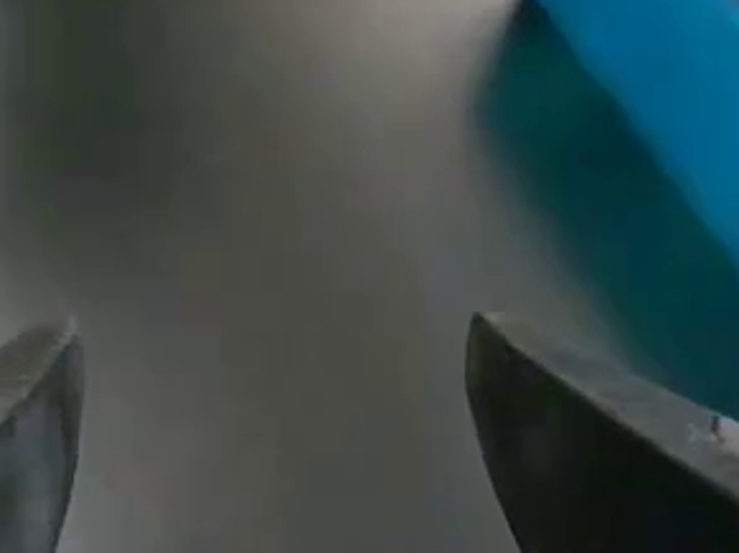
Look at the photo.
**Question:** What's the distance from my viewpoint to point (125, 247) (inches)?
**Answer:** 10.0 in

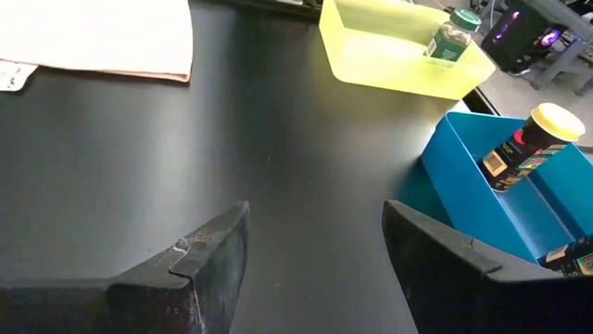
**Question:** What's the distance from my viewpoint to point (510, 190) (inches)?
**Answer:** 15.4 in

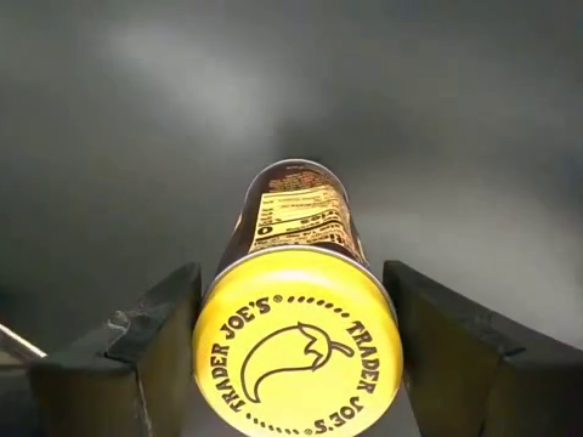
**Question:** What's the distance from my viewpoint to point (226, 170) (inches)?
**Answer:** 10.2 in

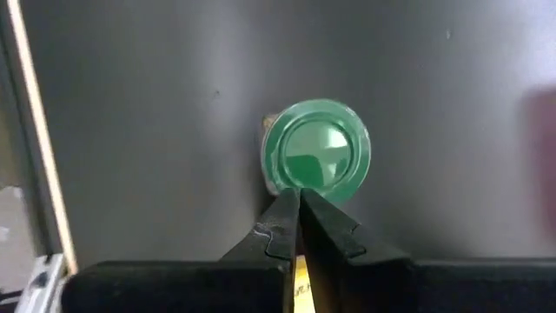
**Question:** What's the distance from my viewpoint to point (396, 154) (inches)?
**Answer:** 9.0 in

